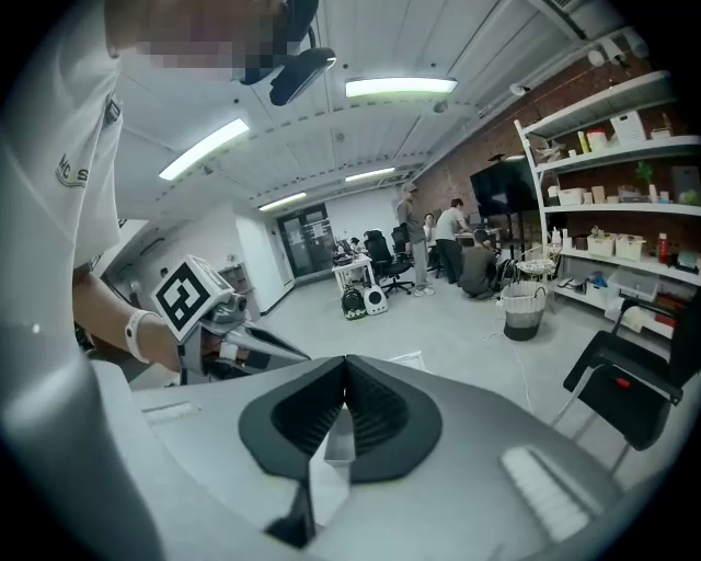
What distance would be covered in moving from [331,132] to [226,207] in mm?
2687

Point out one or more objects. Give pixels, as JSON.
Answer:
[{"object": "grey tray", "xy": [337, 436]}]

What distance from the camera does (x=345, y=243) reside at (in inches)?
128.10

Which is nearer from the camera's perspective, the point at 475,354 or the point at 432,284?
the point at 475,354

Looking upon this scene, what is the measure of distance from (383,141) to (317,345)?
12.156 ft

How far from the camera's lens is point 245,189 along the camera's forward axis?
3.069 meters

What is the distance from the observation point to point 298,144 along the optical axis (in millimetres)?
2219

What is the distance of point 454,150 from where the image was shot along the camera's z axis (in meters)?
2.619

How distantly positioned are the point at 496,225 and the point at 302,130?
3405 millimetres

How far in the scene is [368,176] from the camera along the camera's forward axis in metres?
4.062

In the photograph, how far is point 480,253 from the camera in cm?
169.7

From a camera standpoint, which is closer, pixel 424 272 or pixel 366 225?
pixel 424 272

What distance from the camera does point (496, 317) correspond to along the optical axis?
53.93 inches

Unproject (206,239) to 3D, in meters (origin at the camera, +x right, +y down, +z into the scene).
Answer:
(-3.228, -0.770, 3.069)

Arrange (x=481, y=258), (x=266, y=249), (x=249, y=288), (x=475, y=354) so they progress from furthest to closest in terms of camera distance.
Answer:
1. (x=266, y=249)
2. (x=249, y=288)
3. (x=481, y=258)
4. (x=475, y=354)

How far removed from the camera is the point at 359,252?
3399 mm

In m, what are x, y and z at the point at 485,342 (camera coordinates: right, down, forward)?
(1.197, 0.604, 1.148)

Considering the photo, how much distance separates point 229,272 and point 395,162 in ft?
15.323
